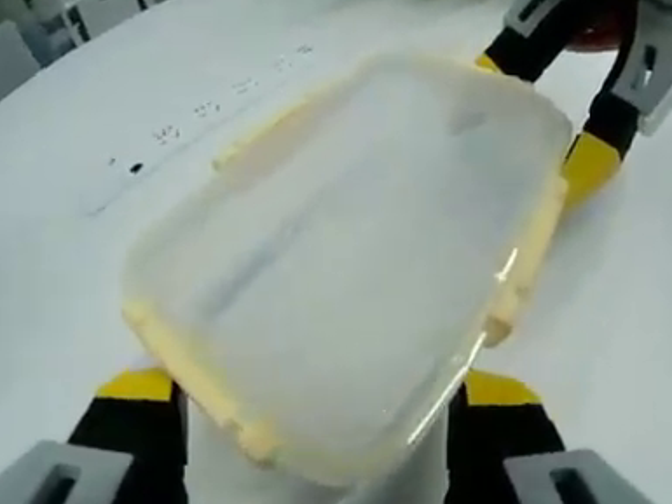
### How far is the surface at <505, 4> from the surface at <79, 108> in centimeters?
approx 60.3 cm

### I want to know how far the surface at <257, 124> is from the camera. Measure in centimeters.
Somewhere near 27.0 cm.

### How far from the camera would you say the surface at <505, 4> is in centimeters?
40.0 cm.

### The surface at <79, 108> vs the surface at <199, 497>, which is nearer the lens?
The surface at <199, 497>, it seems.

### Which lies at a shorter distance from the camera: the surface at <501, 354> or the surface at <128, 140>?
Going with the surface at <501, 354>.

